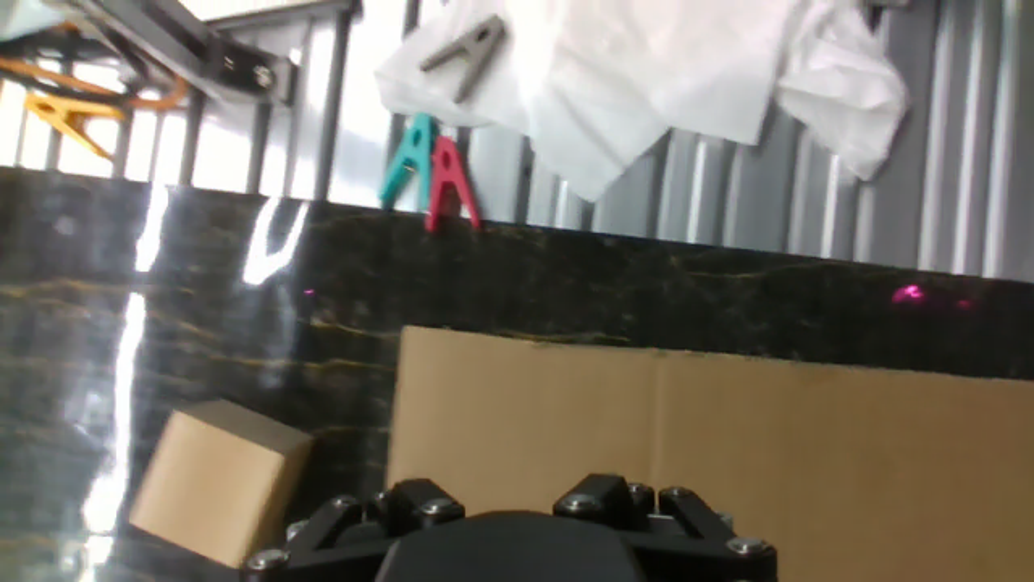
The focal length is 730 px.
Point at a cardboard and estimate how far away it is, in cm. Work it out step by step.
Pixel: (220, 479)
Edges: (193, 550), (250, 411)
Size in the image = sqrt((250 - 193)^2 + (550 - 411)^2) = 150 px
Physical size: about 7.6 cm
Depth = focal length * physical size / size in the image = 730 * 7.6 / 150 = 37.0 cm
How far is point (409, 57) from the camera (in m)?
0.44
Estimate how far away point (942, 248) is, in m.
0.44
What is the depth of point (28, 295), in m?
0.43
